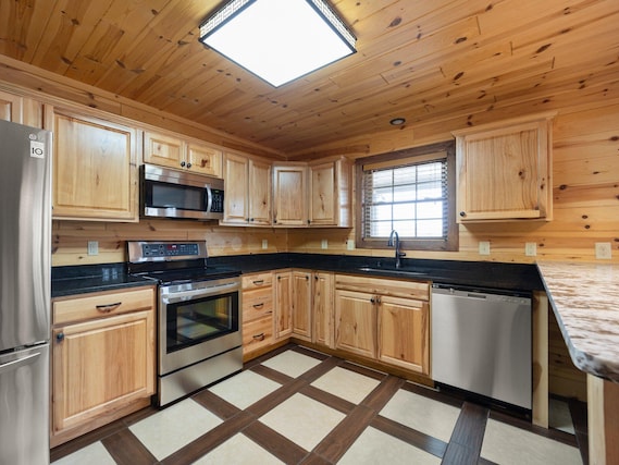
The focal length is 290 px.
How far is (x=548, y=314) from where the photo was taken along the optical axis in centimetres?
216

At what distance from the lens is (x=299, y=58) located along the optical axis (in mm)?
1784

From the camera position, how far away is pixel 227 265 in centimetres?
319

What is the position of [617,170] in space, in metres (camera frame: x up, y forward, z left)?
(0.45, 2.26, -2.23)

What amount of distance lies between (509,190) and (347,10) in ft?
5.88

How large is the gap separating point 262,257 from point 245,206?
0.81 metres

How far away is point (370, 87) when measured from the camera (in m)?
2.27

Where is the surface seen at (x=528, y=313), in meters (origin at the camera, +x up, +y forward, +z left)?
(-0.53, 2.02, -1.44)

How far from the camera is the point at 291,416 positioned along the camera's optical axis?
2.00 metres

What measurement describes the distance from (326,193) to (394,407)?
7.00 ft

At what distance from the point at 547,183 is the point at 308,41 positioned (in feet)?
6.53

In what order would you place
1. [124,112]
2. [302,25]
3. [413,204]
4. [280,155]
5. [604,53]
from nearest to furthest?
[302,25] < [604,53] < [124,112] < [413,204] < [280,155]

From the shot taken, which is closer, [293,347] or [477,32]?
[477,32]

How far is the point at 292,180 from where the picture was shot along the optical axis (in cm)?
346

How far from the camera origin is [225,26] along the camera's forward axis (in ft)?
4.92

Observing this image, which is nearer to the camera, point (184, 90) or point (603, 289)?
point (603, 289)

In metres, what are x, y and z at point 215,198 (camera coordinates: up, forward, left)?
(0.32, 2.73, 0.89)

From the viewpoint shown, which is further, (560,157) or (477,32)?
(560,157)

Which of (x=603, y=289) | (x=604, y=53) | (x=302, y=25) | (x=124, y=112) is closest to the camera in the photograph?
(x=603, y=289)

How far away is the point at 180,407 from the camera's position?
2.06 m

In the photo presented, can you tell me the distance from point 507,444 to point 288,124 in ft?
9.76

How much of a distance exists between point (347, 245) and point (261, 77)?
2.09 meters

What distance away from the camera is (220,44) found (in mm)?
1619
